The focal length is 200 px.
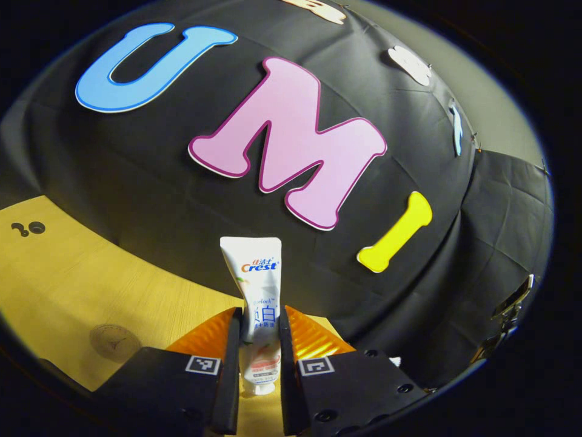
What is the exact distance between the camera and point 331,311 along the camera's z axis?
66.2 cm

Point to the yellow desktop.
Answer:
(56, 286)

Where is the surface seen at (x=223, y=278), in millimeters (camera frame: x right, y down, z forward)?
(-174, 180, 465)

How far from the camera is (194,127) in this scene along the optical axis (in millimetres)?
275

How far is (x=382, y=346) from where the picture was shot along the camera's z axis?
0.64 metres

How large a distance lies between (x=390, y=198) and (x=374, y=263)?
24.4 centimetres

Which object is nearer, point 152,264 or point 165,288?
point 165,288

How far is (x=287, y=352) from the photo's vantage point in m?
0.08

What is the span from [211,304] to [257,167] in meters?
0.39

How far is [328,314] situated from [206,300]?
47.8 cm

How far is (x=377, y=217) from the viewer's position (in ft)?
1.60

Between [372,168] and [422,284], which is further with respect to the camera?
[422,284]

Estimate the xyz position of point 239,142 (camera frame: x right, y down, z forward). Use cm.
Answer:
(-8.7, -15.4, 31.1)

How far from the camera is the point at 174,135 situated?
0.27 meters

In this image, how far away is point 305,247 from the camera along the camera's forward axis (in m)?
0.46

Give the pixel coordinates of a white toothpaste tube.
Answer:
(255, 286)

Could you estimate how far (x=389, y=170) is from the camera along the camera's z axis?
44.2 centimetres

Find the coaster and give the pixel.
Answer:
(114,341)

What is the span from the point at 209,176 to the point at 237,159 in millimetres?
61

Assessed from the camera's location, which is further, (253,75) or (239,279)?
(253,75)
